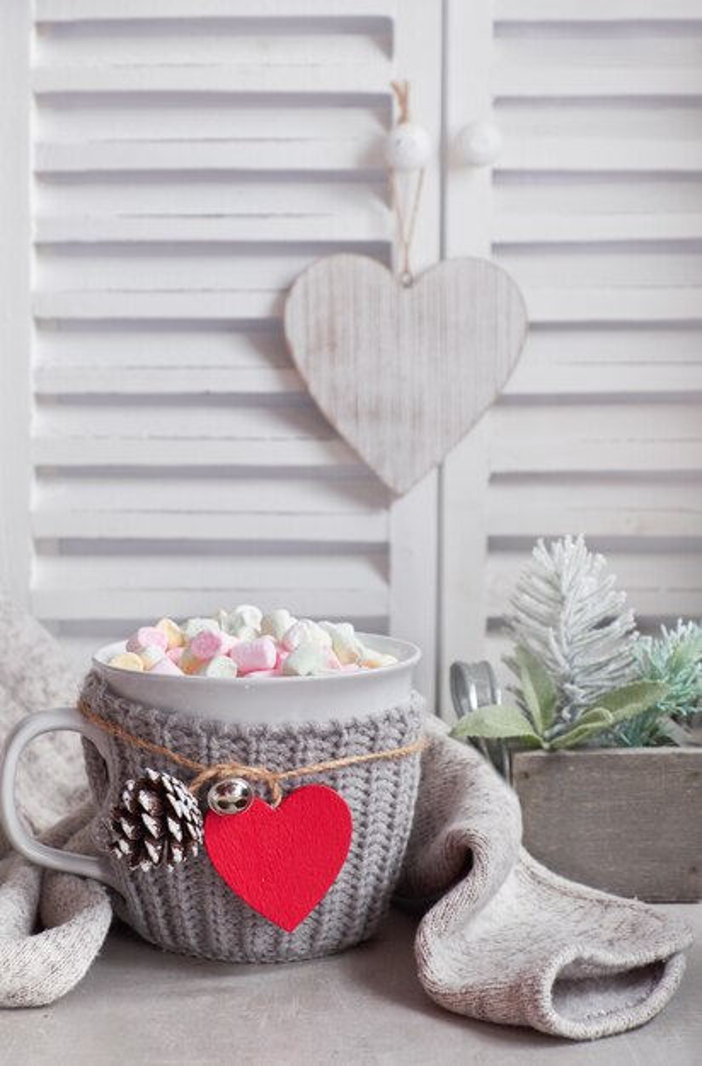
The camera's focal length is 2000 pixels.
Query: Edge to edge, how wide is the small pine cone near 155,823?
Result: 3.2 cm
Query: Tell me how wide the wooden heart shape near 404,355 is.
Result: 10.2 cm
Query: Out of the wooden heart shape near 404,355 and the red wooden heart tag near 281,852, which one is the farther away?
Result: The wooden heart shape
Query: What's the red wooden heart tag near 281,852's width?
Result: 4.6 cm
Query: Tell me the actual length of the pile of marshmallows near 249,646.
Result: 9.6 cm
